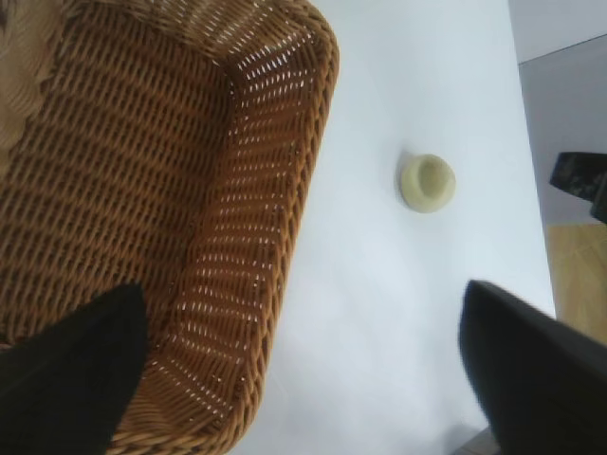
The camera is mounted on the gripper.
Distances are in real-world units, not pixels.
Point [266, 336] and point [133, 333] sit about 16.4cm from each other.
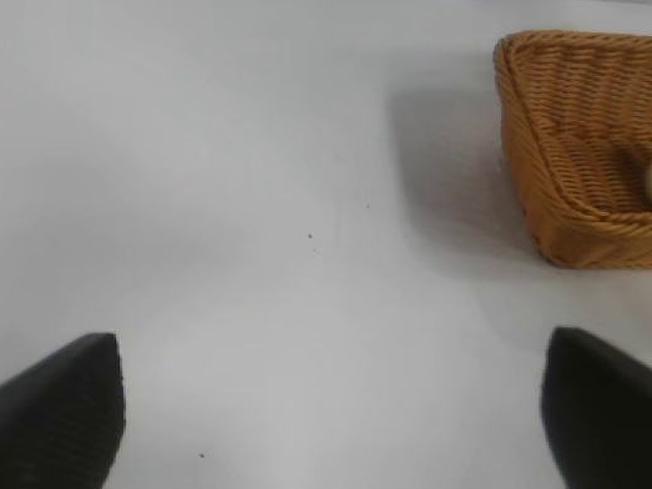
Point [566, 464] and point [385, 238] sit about 35.1cm from each other.
